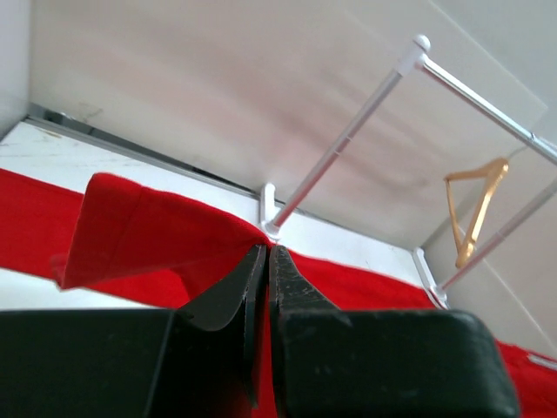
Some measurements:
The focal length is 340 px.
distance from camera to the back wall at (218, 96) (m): 0.742
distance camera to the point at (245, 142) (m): 0.824
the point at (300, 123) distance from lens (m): 0.811
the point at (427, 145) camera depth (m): 0.900
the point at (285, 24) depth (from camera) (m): 0.669
